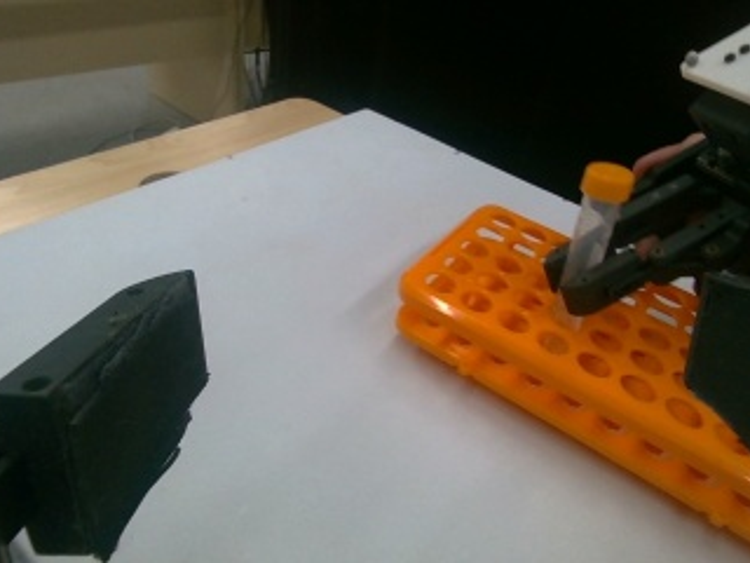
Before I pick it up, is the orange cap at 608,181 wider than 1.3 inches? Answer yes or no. No
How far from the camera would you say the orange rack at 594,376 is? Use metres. 0.249 metres
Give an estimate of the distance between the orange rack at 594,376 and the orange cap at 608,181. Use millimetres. 94 millimetres
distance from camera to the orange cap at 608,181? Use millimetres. 228 millimetres
